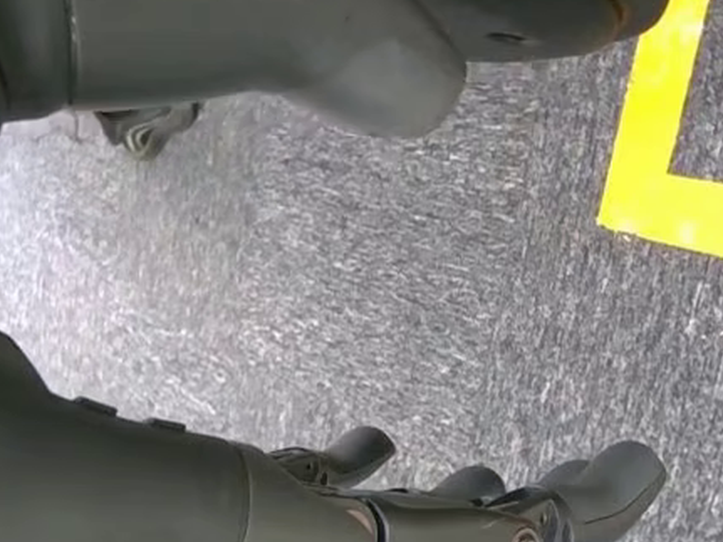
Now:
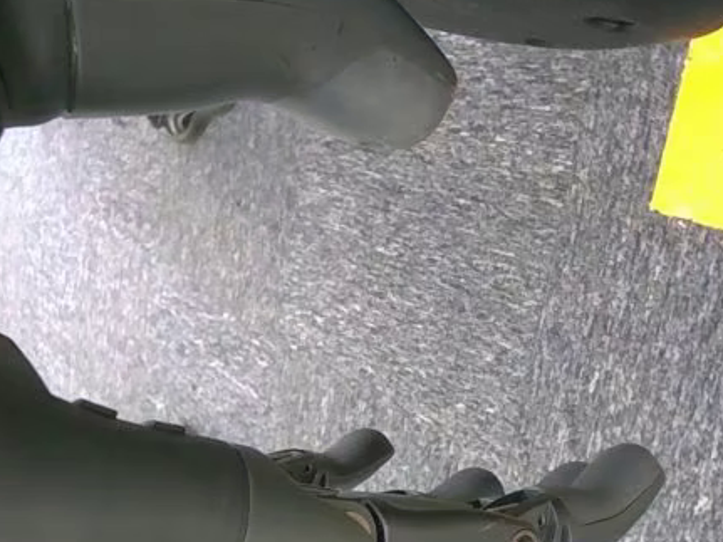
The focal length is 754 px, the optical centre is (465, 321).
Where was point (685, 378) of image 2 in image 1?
[631, 386]
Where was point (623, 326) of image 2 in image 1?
[572, 337]
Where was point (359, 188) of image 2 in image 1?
[317, 205]
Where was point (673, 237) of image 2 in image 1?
[619, 251]
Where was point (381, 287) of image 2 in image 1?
[339, 302]
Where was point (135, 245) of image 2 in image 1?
[91, 263]
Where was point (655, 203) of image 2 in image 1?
[601, 219]
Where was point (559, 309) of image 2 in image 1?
[511, 321]
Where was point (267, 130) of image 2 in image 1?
[226, 147]
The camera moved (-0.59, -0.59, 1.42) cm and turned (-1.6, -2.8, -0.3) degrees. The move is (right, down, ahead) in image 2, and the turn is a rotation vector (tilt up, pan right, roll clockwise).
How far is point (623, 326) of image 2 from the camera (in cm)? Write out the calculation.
Same point in image 1: (572, 337)
Lens distortion: small
With the camera's turn undone = (572, 337) rotated by (1.6, 2.8, 0.3) degrees = (610, 317)
Parallax in x = 610 - 623 = -13 px
Pixels from centre = 610 - 465 = 145 px
Depth = (focal length × move right - pixels from centre × move ahead) / parallax = (754 × (-0.59) - 145 × 1.42) / (-13) = (-444.86 - 205.9) / (-13) = -650.76 / (-13) = 50.1 cm
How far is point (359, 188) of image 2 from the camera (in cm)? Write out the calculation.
Same point in image 1: (317, 205)
Lens distortion: small
With the camera's turn undone = (317, 205) rotated by (1.6, 2.8, 0.3) degrees = (355, 184)
Parallax in x = 355 - 359 = -4 px, too small to triangulate
Depth by eye ≈ 68.6 cm
